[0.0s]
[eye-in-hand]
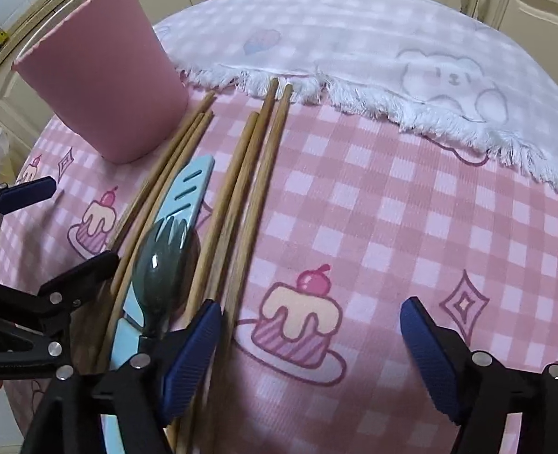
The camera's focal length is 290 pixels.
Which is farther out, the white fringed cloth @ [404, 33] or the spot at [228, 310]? the white fringed cloth @ [404, 33]
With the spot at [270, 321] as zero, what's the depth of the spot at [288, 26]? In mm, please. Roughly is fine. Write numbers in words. seventy-one millimetres
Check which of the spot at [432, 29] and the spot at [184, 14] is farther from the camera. the spot at [184, 14]
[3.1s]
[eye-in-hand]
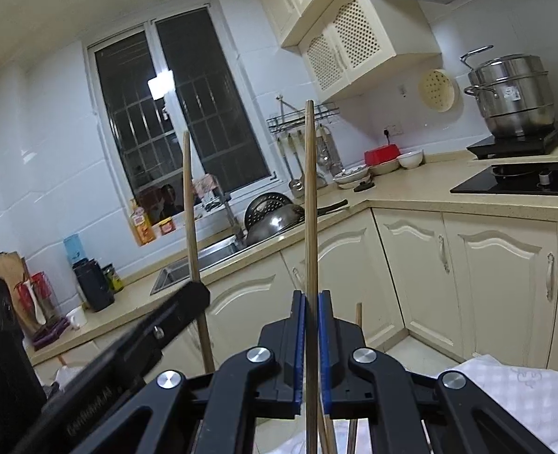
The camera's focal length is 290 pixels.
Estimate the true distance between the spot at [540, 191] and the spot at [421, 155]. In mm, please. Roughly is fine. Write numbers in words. one thousand eight millimetres
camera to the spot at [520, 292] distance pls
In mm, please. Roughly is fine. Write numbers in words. five hundred seventy-seven millimetres
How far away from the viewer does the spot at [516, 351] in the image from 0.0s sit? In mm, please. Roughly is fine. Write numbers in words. ninety-three millimetres
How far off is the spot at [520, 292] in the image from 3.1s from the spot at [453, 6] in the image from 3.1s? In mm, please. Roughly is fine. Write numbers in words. one thousand one hundred eighty-two millimetres
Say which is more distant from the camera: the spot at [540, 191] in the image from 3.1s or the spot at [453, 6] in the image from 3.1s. the spot at [453, 6] in the image from 3.1s
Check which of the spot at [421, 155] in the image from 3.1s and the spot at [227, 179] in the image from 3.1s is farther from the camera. the spot at [227, 179] in the image from 3.1s
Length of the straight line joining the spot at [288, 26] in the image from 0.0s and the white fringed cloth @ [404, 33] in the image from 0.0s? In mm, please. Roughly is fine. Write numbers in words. ninety-three millimetres
